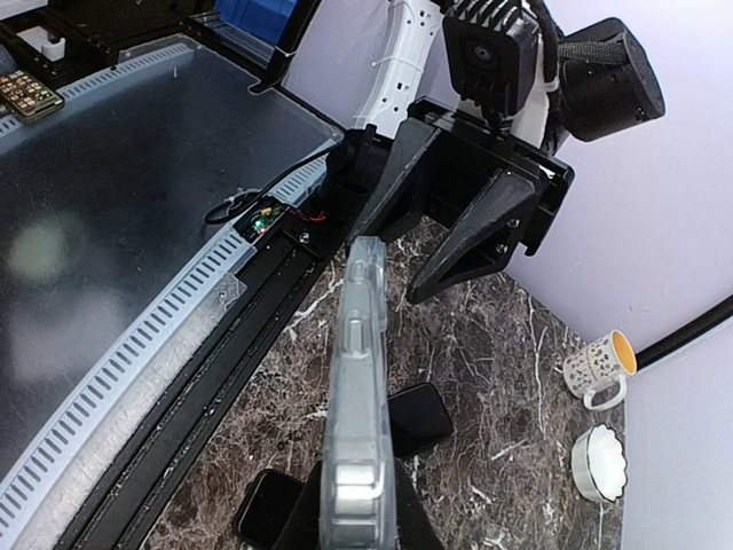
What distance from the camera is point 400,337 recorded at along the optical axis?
0.500 m

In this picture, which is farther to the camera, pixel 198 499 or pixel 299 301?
pixel 299 301

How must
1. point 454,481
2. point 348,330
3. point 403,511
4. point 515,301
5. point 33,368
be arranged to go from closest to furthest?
point 403,511 → point 348,330 → point 33,368 → point 454,481 → point 515,301

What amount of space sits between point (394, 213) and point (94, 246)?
338 millimetres

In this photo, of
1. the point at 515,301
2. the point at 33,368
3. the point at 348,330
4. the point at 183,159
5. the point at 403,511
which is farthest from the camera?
the point at 515,301

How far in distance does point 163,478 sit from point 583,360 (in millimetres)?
647

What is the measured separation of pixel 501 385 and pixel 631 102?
459mm

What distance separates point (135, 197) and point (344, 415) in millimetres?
454

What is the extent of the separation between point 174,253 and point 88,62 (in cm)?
42.3

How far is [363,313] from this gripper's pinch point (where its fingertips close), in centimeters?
4.3

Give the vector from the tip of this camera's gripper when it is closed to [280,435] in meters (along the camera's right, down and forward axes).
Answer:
(-0.075, 0.105, 0.265)

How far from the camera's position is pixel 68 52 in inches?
18.71

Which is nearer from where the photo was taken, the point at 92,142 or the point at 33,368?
the point at 33,368

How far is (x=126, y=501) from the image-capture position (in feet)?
0.837

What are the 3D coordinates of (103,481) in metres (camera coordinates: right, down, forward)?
(-0.213, 0.174, 0.253)

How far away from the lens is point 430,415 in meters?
0.441

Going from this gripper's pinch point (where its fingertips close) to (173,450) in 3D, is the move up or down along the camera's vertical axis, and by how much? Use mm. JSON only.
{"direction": "down", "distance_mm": 104}

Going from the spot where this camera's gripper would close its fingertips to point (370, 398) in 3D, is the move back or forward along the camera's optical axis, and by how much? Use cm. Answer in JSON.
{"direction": "back", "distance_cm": 2.4}

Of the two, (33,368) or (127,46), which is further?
(127,46)

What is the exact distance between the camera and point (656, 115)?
169mm

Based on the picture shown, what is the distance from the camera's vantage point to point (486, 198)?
17.1cm

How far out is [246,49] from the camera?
695 mm

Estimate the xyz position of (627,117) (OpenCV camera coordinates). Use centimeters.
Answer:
(15.9, -9.3, 17.9)

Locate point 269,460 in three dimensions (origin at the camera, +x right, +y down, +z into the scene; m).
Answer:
(-0.082, 0.175, 0.340)

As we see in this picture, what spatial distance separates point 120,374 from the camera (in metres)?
0.311

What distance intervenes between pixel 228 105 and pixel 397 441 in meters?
0.561

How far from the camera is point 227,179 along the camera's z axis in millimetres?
502
